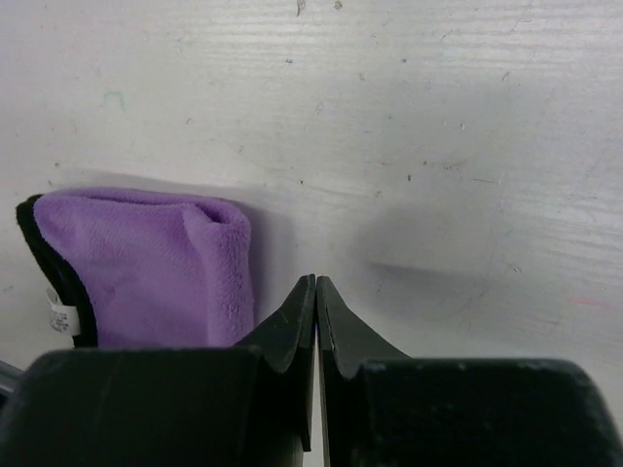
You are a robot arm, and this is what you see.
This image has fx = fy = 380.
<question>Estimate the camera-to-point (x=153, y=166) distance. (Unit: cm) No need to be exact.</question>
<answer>20cm</answer>
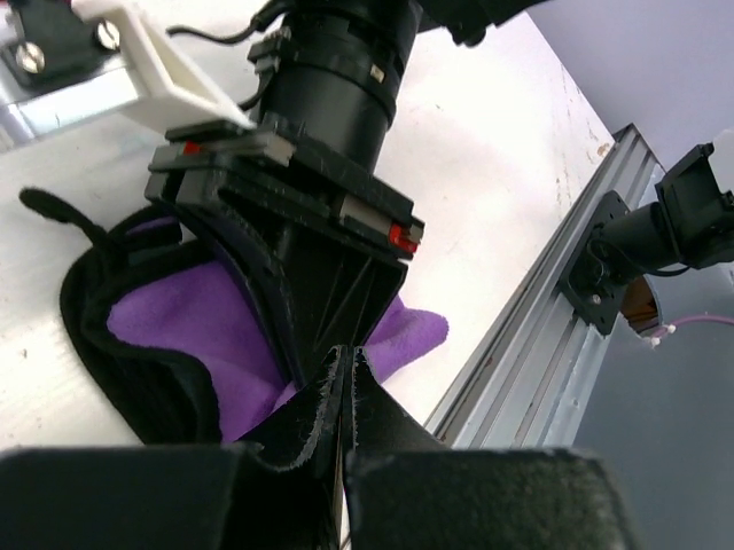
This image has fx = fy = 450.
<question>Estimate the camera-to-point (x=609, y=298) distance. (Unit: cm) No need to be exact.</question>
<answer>43cm</answer>
